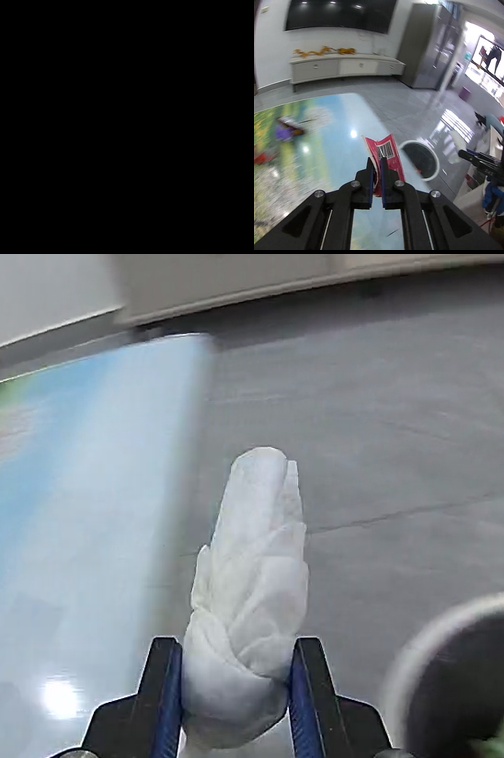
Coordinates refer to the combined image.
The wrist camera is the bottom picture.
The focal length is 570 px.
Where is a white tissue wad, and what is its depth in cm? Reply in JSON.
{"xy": [252, 611], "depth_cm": 11.2}
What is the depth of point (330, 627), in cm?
78.8
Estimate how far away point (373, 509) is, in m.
0.950
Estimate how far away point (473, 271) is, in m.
1.676
